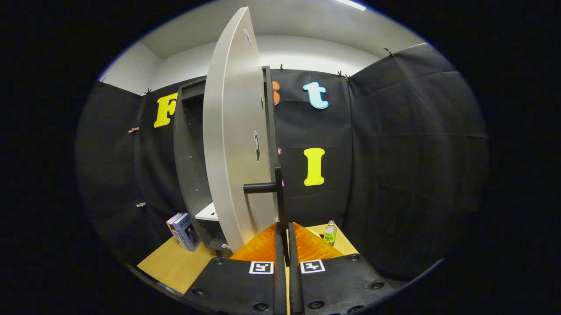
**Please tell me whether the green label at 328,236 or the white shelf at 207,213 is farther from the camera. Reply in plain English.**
Of the two, the green label at 328,236 and the white shelf at 207,213, the farther is the green label.

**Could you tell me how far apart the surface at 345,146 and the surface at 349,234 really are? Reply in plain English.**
The vector from the surface at 345,146 to the surface at 349,234 has a length of 908 millimetres.

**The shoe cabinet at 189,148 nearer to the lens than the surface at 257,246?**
Nope.

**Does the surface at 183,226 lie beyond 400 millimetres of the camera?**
Yep.

